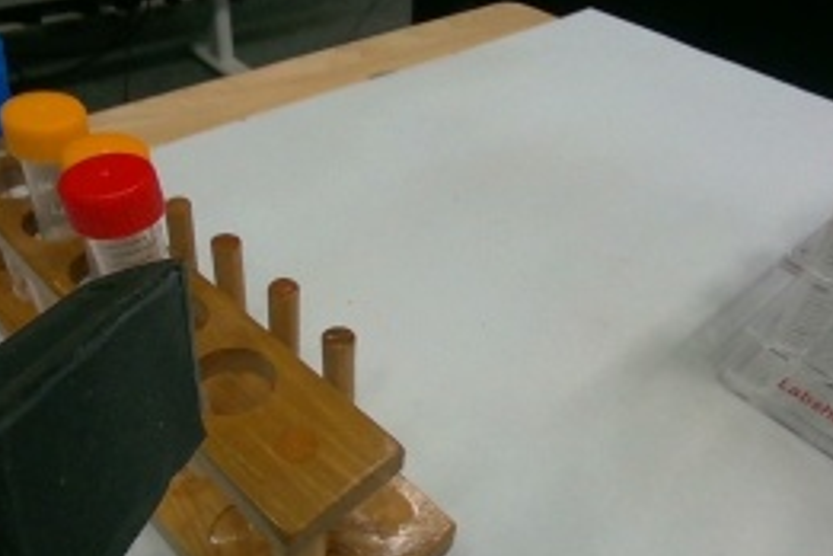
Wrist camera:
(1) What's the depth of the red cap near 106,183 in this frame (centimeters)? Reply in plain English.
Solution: The z-distance from the camera to the red cap near 106,183 is 15.3 cm.
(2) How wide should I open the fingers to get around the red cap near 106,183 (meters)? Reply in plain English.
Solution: Width-wise, the red cap near 106,183 comes in at 0.021 m.
